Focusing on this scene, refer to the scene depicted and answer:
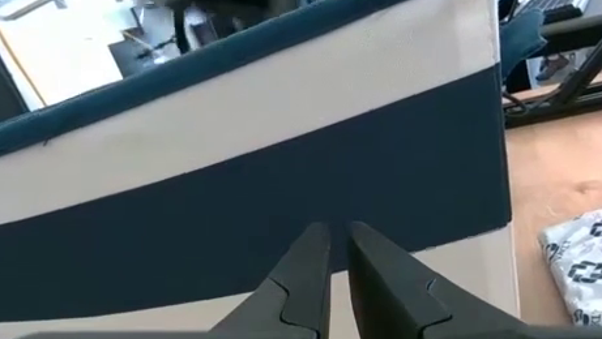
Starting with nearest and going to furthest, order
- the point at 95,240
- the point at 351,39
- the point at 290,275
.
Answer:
the point at 290,275 < the point at 351,39 < the point at 95,240

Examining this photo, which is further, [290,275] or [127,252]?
[127,252]

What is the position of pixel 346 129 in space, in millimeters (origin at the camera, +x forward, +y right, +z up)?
(142, 15, 13)

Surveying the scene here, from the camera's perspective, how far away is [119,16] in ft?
13.508

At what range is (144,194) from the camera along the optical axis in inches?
6.09

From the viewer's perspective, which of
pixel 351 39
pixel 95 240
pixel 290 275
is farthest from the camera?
pixel 95 240

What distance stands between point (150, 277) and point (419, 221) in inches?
4.33

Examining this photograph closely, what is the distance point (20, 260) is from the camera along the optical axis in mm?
179

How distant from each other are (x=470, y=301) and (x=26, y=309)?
0.207 m

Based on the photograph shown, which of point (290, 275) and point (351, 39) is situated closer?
point (290, 275)

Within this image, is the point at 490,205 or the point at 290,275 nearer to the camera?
the point at 290,275

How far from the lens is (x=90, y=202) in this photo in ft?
0.518

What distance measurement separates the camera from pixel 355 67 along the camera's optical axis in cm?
13.3

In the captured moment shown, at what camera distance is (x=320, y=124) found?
5.56 inches

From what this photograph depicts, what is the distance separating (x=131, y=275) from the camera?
17.4 cm

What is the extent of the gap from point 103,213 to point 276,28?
0.096m

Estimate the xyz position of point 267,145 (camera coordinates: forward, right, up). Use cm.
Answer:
(14.5, -1.2, 0.8)

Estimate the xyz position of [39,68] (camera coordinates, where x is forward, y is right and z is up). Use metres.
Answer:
(3.749, -2.371, 0.919)

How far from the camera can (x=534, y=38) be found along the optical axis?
209mm

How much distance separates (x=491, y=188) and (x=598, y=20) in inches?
33.31

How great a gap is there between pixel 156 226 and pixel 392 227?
9.0cm

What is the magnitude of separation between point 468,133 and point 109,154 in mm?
125

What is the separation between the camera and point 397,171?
14.9cm
